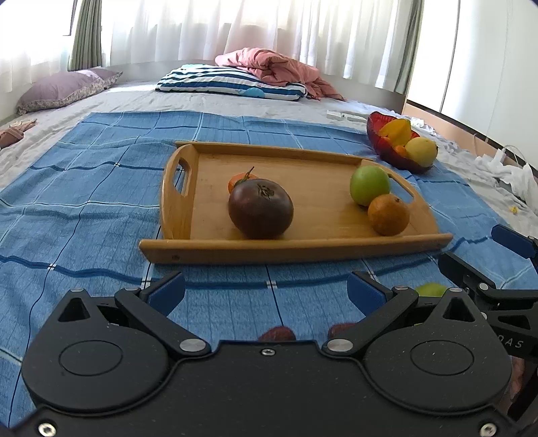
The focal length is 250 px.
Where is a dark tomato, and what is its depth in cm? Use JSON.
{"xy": [260, 208], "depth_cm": 22.8}
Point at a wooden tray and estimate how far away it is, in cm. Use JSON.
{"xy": [292, 247], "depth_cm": 22.1}
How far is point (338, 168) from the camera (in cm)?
43.7
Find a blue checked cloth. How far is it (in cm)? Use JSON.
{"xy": [100, 188], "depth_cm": 27.9}
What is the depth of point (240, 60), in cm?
105.9
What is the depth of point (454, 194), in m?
0.463
